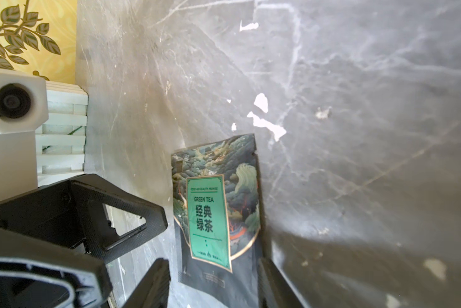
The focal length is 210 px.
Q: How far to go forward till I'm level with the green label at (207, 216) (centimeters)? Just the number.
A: 4.4
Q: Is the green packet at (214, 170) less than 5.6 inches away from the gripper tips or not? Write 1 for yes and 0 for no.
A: 1
